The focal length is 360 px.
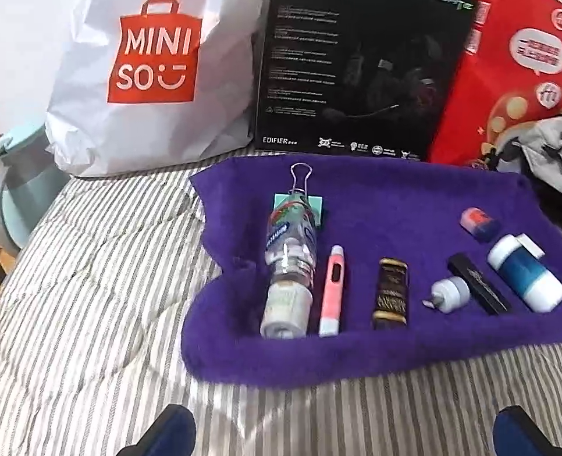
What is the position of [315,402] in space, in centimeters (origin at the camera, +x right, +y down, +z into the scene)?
(1.8, 10.3, 19.2)

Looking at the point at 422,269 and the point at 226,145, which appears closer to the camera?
the point at 422,269

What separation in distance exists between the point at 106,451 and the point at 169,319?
10.2 cm

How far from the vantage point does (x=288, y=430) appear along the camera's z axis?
17.9 cm

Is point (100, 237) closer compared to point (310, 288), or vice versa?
point (310, 288)

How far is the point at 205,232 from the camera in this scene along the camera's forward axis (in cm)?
26.1

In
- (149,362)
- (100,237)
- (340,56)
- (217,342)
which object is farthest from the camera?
(340,56)

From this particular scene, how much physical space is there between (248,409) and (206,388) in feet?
0.097

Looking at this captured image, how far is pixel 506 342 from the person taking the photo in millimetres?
208

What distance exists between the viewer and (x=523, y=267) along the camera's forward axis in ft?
0.811

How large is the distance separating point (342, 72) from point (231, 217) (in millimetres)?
206

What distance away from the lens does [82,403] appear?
0.186 metres

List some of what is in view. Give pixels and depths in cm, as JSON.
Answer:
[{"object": "purple towel", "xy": [397, 362], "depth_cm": 19.8}]

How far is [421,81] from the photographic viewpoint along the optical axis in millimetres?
352

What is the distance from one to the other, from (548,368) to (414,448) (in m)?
0.141

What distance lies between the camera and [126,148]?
0.346 metres

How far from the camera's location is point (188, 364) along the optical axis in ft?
0.655

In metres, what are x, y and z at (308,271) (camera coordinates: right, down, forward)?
(0.018, 0.029, 0.236)
